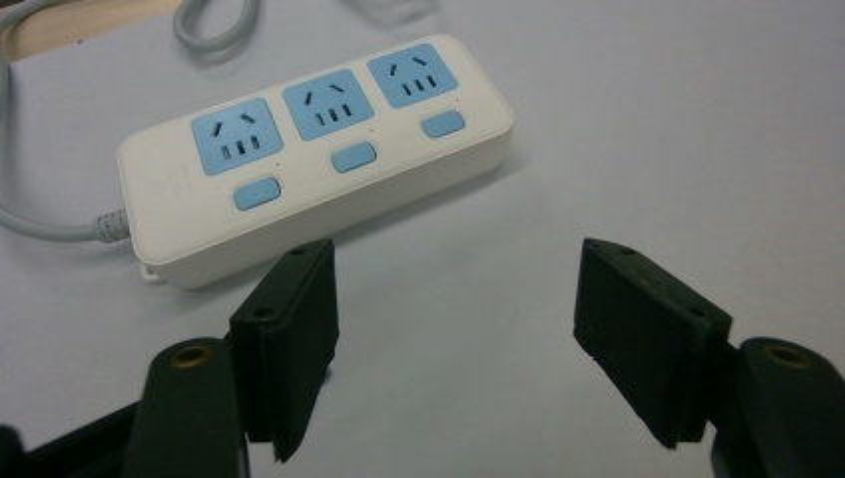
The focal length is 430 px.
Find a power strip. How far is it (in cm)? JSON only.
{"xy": [260, 174], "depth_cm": 17.9}
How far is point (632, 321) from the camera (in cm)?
8.1
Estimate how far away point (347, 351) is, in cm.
17.5
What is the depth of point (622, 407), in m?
0.166
